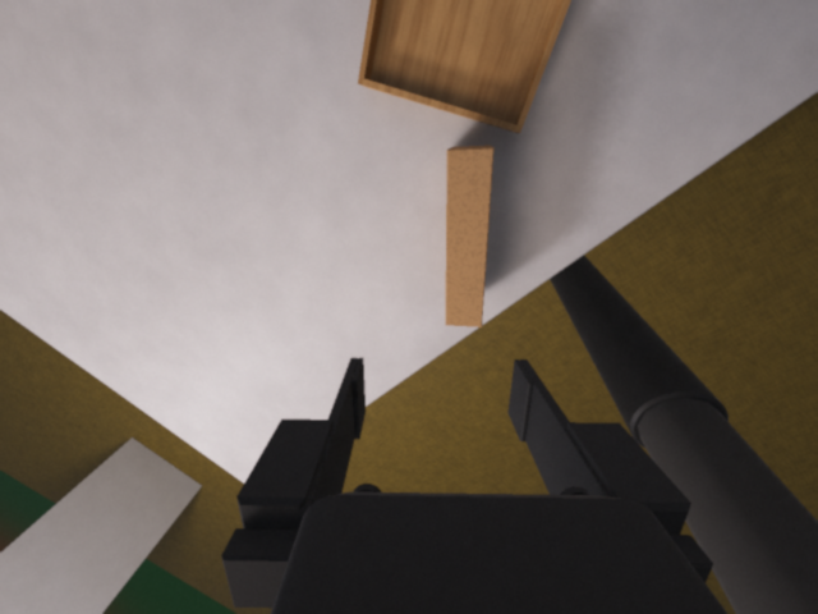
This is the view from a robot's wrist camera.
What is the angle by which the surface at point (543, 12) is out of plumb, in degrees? Roughly 90°.
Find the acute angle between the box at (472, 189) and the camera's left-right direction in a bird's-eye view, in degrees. Roughly 88°.
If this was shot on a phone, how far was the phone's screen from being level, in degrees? Roughly 29°.
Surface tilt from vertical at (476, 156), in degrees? Roughly 89°.
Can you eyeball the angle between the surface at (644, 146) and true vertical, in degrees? Roughly 90°.
